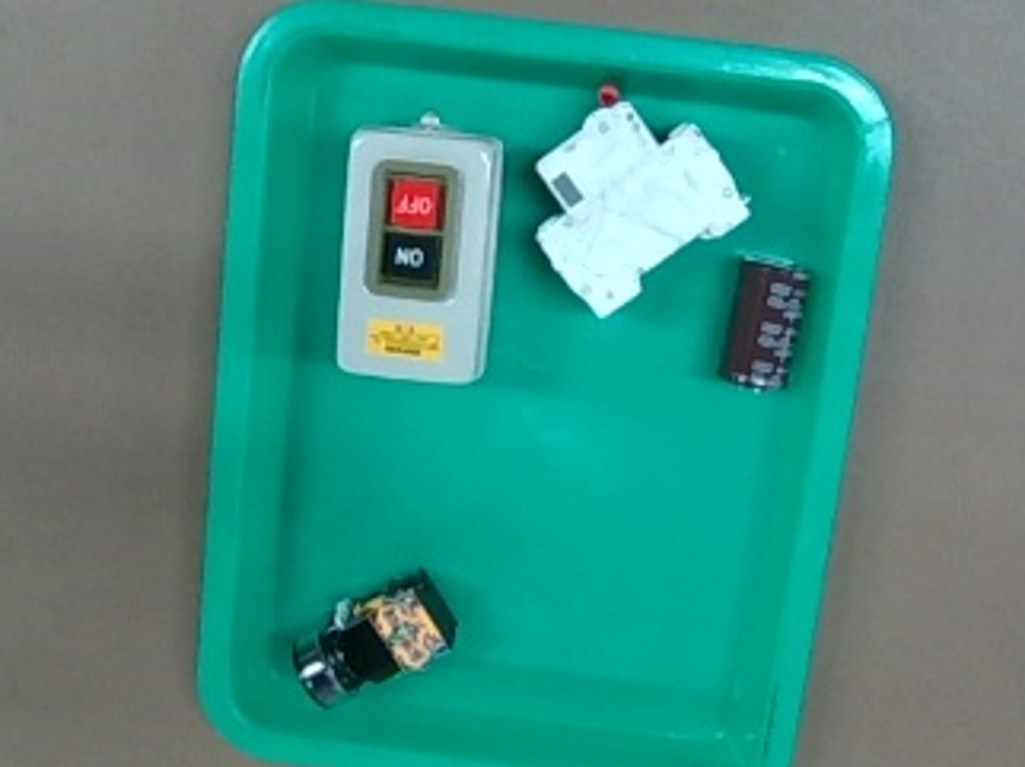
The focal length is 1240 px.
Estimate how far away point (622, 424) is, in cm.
53.8
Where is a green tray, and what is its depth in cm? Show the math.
Pixel: (619, 517)
Endpoints: (218, 368), (846, 447)
Size in pixels = sqrt((846 - 218)^2 + (447 - 368)^2) = 633 px
True size: about 26.2 cm
Distance from the camera = focal length * true size / size in pixels = 1240 * 26.2 / 633 = 51.3 cm
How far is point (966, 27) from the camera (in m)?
0.50
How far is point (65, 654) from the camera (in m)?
0.57
